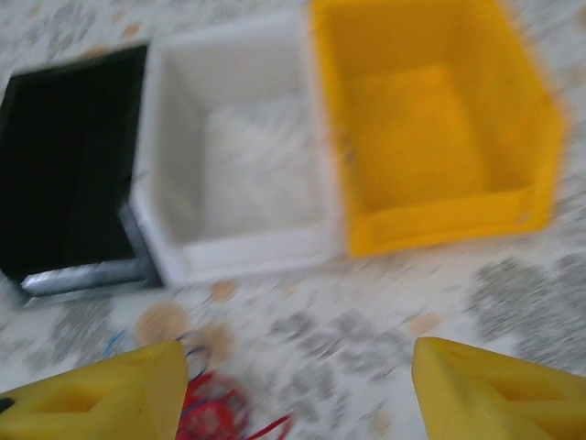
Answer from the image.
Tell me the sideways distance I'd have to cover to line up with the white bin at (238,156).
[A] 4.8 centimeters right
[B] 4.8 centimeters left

[B]

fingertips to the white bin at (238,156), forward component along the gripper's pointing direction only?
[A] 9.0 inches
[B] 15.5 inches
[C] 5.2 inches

[A]

